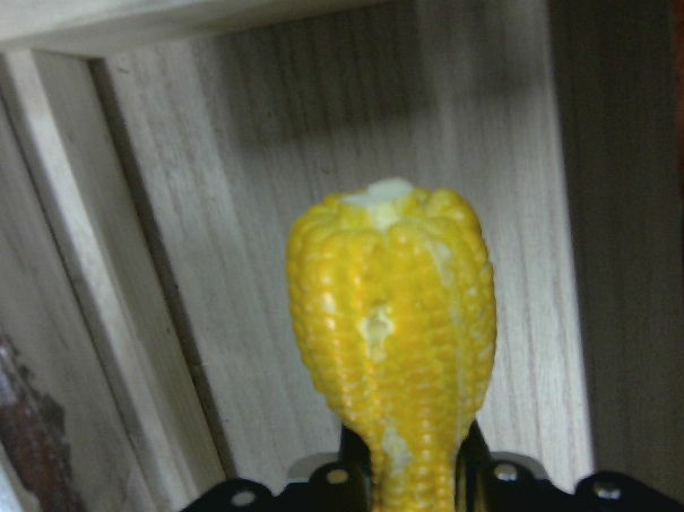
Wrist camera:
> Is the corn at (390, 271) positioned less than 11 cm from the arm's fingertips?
Yes
